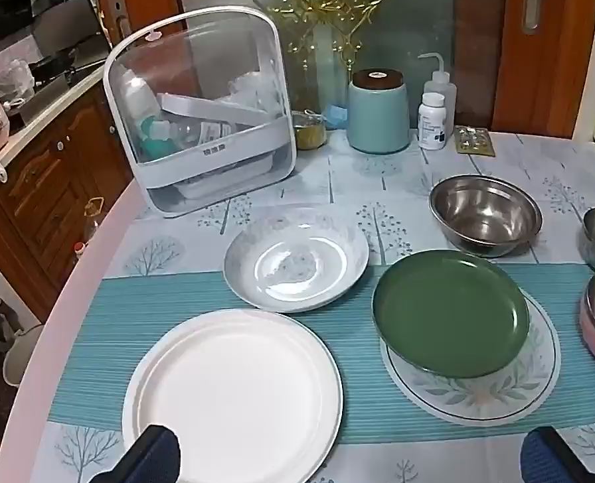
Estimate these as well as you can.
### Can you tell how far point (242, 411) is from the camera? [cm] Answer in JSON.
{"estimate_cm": 37.3}

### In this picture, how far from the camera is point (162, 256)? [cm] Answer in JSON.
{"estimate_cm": 57.5}

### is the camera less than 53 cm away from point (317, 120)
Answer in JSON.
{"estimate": false}

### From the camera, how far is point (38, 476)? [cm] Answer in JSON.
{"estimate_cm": 33.6}

